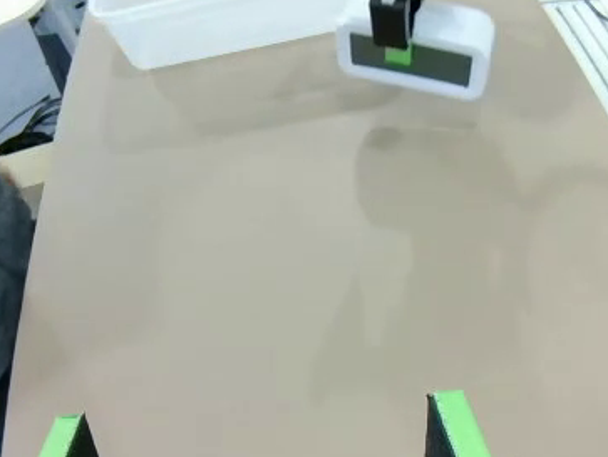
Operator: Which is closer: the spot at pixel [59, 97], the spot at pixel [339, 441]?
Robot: The spot at pixel [339, 441].
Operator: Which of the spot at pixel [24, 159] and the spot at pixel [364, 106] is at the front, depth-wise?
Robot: The spot at pixel [364, 106].
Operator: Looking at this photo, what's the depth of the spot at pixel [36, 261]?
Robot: 56.7 centimetres.
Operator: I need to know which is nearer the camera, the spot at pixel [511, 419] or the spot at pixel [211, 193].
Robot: The spot at pixel [511, 419].
